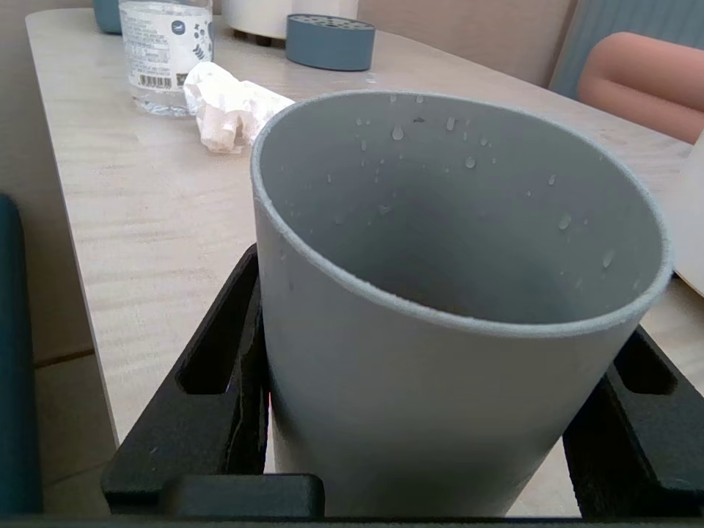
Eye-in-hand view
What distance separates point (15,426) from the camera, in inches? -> around 18.7 inches
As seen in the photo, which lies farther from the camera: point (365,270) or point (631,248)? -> point (365,270)
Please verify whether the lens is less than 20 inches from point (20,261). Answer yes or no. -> no
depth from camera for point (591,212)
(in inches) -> around 3.5 inches
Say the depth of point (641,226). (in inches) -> around 3.0 inches
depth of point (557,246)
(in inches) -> around 3.9 inches
